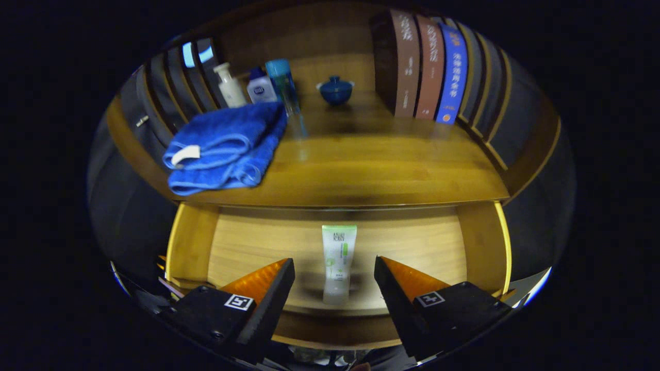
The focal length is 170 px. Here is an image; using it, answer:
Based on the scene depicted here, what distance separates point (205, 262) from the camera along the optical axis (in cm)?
23.7

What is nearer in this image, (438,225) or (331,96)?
(438,225)

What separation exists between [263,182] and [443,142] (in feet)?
0.859

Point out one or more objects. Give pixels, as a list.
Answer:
- open wooden drawer (191, 242)

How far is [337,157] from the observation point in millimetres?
207

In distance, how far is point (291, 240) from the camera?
264 millimetres

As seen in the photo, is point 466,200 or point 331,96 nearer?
point 466,200

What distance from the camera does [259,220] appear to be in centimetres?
29.3

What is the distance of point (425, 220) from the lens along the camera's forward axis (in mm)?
254

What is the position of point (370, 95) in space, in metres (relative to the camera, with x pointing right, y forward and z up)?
(0.087, 0.327, 0.262)

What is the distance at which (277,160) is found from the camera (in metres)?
0.216

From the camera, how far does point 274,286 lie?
88 mm

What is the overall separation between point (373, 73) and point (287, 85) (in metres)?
0.219

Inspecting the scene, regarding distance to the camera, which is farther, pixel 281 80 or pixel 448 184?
pixel 281 80

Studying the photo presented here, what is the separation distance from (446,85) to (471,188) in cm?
19.8

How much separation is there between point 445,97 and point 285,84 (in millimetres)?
279

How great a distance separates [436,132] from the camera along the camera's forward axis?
222mm

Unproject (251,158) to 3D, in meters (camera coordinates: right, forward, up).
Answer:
(-0.098, 0.181, 0.047)
